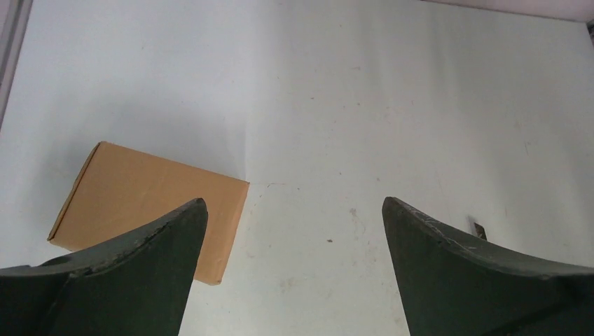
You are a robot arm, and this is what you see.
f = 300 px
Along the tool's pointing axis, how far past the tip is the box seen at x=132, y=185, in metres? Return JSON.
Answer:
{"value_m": 0.116}
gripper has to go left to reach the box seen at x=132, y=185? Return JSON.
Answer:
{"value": true}
